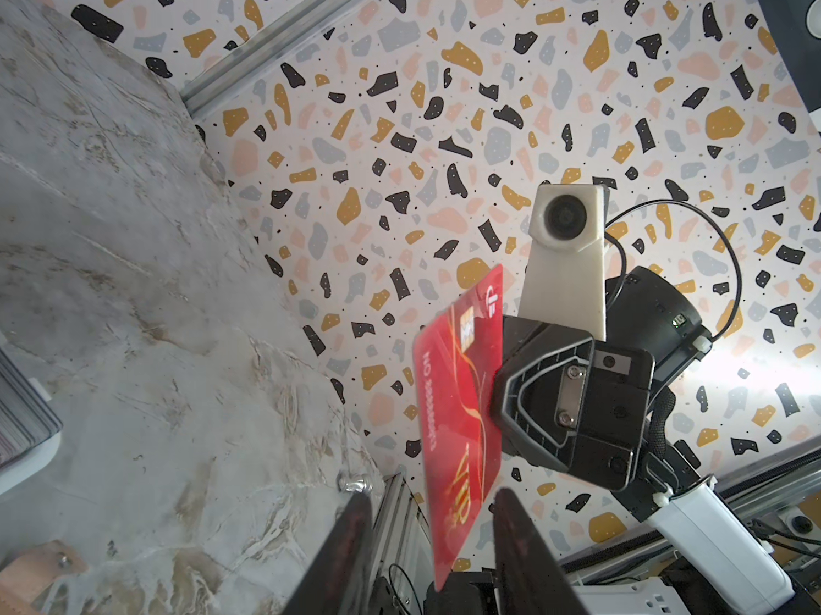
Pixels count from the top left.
> Verify: TCP axis passes within 3.4 centimetres of the card seen at (459,409).
yep
> how much further forward from the gripper tips to the card seen at (459,409)
Measure in cm. Leave out the unit.
2.0
